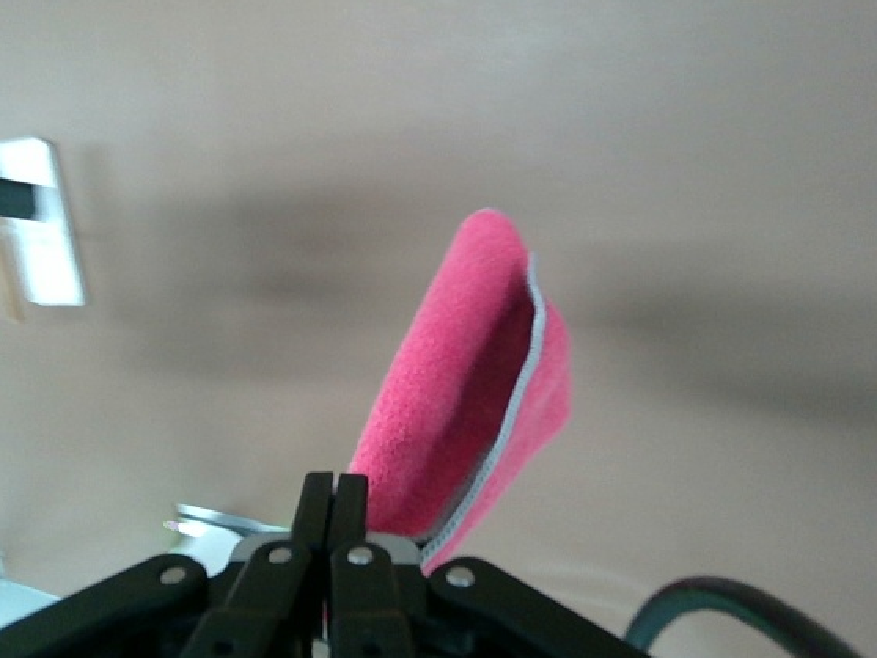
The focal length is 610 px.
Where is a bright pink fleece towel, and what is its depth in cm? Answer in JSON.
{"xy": [475, 391], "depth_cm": 18.8}
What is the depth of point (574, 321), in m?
0.608
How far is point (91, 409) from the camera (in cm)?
97.2
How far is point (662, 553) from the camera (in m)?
0.626
